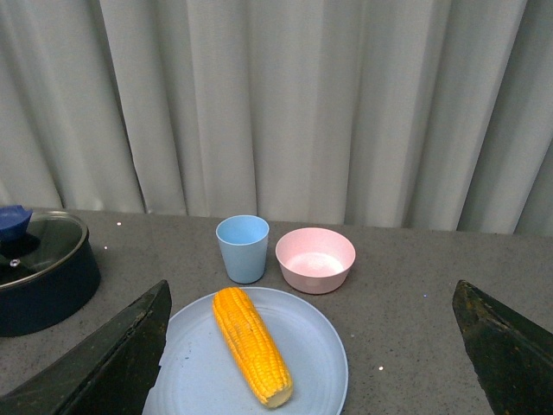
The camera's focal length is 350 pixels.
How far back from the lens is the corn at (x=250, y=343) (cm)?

37.2 cm

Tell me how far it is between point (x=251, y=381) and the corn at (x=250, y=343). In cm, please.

3.8 cm

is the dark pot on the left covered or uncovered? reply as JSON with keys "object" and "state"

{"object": "dark pot", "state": "covered"}

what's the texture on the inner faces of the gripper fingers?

fine parallel ridges

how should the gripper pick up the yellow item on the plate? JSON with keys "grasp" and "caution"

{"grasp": "close the jaws across its narrow width, near the middle", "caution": "grip gently and avoid pressing on the plate"}

